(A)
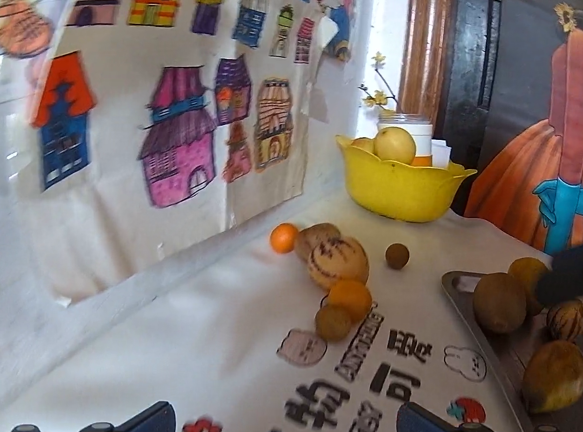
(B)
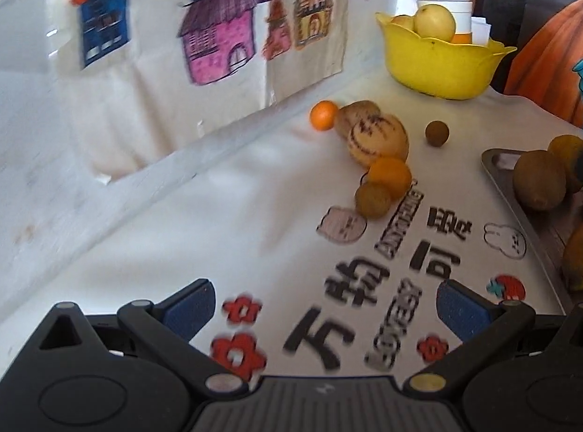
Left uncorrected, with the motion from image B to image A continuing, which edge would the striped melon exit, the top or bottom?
bottom
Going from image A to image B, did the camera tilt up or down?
down
